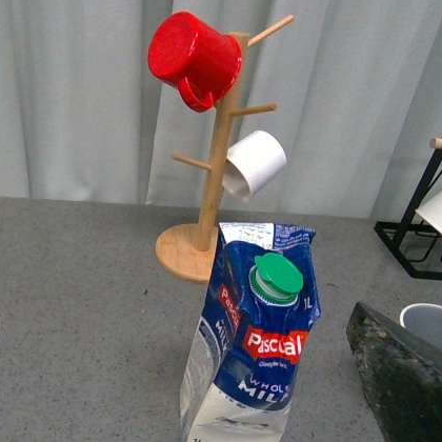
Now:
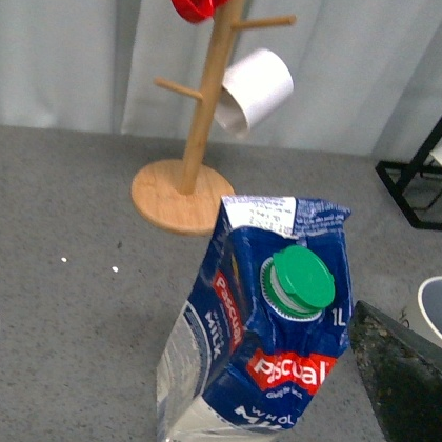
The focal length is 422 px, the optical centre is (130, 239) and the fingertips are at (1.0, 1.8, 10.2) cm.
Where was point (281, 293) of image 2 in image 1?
[262, 283]
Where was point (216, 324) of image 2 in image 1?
[223, 328]
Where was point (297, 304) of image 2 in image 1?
[274, 291]
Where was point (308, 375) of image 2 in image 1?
[289, 348]
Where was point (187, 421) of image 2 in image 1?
[204, 412]
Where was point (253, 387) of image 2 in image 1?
[248, 360]
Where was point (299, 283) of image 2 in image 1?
[275, 275]
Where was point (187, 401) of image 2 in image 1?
[204, 396]
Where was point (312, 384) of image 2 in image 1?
[292, 355]
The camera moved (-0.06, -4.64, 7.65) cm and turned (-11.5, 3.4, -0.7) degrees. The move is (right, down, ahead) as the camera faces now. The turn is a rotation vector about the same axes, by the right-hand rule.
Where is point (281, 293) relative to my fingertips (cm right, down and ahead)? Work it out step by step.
Match in image 1: (262, 283)
Lens distortion: small
Corrected for the turn = (262, 283) rotated by (11.5, -3.4, 0.7) degrees = (235, 199)
Disparity in y = 199 − 293 = -94 px
Pixels from centre = 199 − 239 = -40 px
Depth = (focal length × move down − pixels from centre × move ahead) ÷ disparity = (422 × (-4.64) − (-40) × 7.65) ÷ (-94) = (-1958.08 − (-306)) ÷ (-94) = -1652.08 ÷ (-94) = 17.6 cm
Right of the camera = (x − centre x) × depth ÷ focal length = (281 − 130) × 17.6 ÷ 422 = 6.3 cm
Down from the camera = (y − centre y) × depth ÷ focal length = (293 − 239) × 17.6 ÷ 422 = 2.3 cm
Offset = (right, down, depth) − fingertips = (6.3, 2.3, 17.6) − (1.0, 1.8, 10.2) = (5.3, 0.5, 7.4) cm
Would closing now pinch that exact spot? no
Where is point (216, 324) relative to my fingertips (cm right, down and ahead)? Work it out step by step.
Match in image 1: (223, 328)
Lens distortion: small
Corrected for the turn = (223, 328) rotated by (11.5, -3.4, 0.7) degrees = (195, 242)
Disparity in y = 242 − 324 = -82 px
Pixels from centre = 242 − 239 = 3 px
Depth = (focal length × move down − pixels from centre × move ahead) ÷ disparity = (422 × (-4.64) − 3 × 7.65) ÷ (-82) = (-1958.08 − 22.95) ÷ (-82) = -1981.03 ÷ (-82) = 24.2 cm
Right of the camera = (x − centre x) × depth ÷ focal length = (216 − 130) × 24.2 ÷ 422 = 4.9 cm
Down from the camera = (y − centre y) × depth ÷ focal length = (324 − 239) × 24.2 ÷ 422 = 4.9 cm
Offset = (right, down, depth) − fingertips = (4.9, 4.9, 24.2) − (1.0, 1.8, 10.2) = (3.9, 3.1, 14.0) cm
Would closing now pinch that exact spot? no
